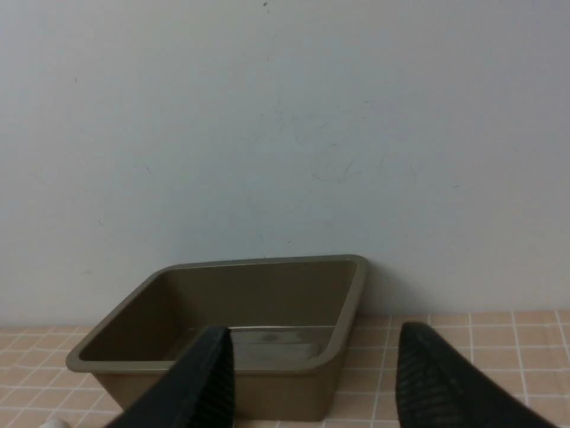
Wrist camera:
- Give the depth of the spot at (540, 312) relative to the camera. I need it in inches. Number only.
= 25.2
- Give the depth of the spot at (17, 320) relative to the camera. I need it in inches. Number only.
= 35.5
- Give the depth of the spot at (140, 96) relative to the camera. I need it in inches. Number only.
= 26.4
- Give the depth of the spot at (543, 354) relative to the camera. I need it in inches. Number only.
= 22.4
- Give the depth of the spot at (377, 46) relative to the camera. I need it in inches. Number only.
= 22.6
